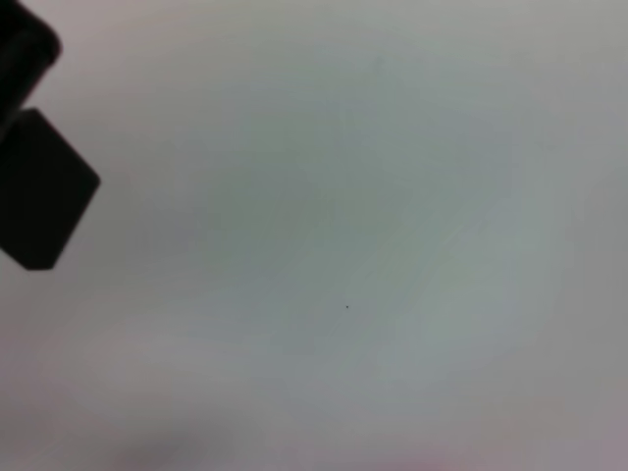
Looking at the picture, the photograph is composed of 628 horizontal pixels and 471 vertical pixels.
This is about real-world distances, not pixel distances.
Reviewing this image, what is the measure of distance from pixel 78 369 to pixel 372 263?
0.10 m

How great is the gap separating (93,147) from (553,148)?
0.492 feet

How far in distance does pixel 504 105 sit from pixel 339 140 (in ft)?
0.18

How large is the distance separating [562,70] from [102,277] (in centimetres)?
16.4

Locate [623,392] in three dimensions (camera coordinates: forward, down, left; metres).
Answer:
(0.190, 0.048, -0.100)

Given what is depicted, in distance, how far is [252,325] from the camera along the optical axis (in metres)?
0.19

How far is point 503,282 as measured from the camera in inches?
7.60

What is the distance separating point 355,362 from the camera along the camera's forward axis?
0.631ft

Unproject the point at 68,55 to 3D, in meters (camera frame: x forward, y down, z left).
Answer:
(0.200, -0.061, 0.079)

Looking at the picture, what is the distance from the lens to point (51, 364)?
0.19 meters

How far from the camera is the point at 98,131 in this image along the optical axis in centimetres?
19.8

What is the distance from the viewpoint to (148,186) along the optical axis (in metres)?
0.20

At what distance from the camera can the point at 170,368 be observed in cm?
19.3

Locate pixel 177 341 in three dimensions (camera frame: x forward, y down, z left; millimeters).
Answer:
(193, 33, 42)

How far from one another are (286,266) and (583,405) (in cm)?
10.4

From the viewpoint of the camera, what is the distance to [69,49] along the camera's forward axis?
20.0 centimetres

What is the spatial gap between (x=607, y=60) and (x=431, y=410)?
0.13 metres

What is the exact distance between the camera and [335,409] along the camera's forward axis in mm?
191
